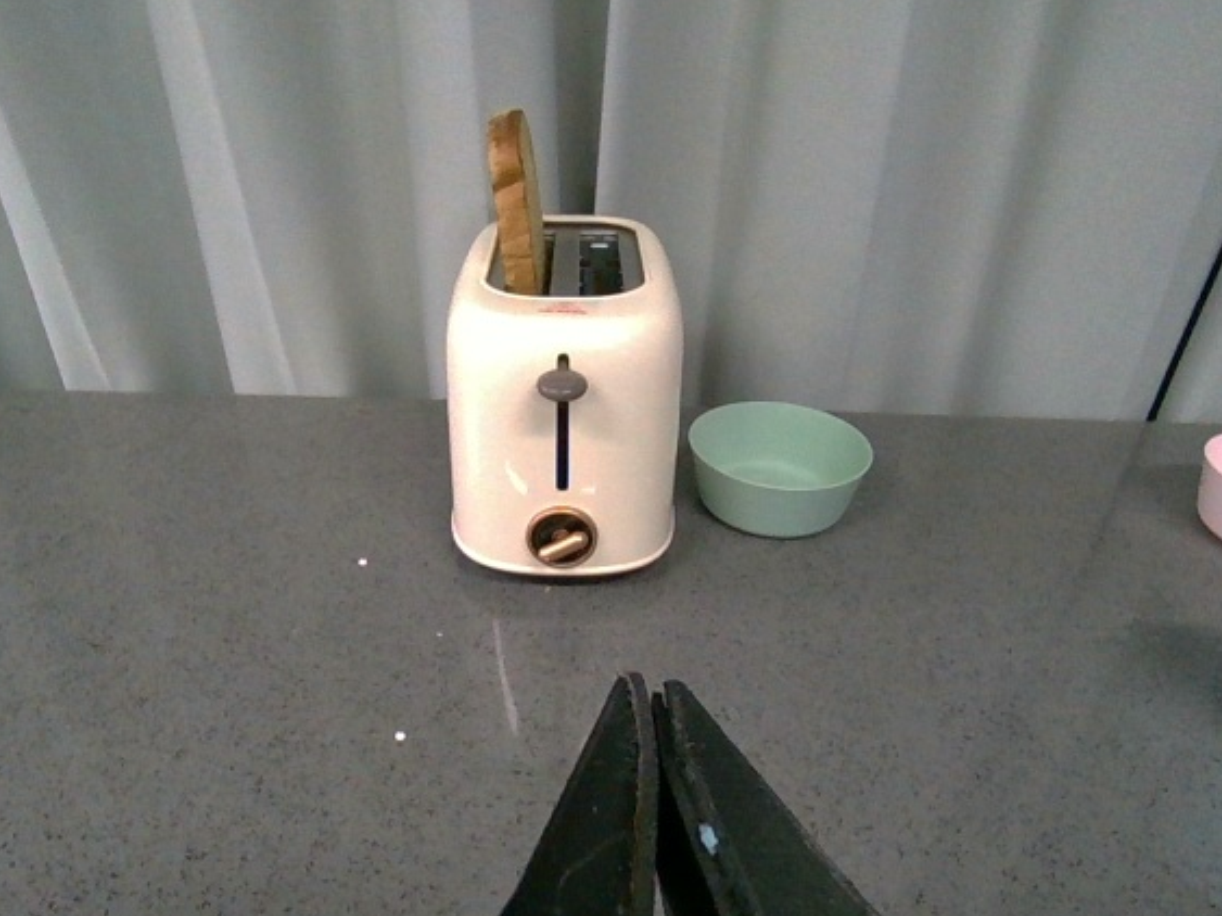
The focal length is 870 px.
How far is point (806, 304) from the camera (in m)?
0.67
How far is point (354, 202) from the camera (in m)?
0.66
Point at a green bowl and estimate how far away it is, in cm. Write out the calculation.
Pixel: (780, 465)
Edge pixels: (697, 469), (867, 469)
Apparent span = 867 - 697 = 170 px
Physical span ≈ 11.3 cm
Depth = focal length · physical span / apparent span = 870 · 11.3 / 170 = 57.8 cm
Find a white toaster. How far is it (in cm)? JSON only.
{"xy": [563, 378], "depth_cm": 41.0}
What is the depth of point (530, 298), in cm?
45.2
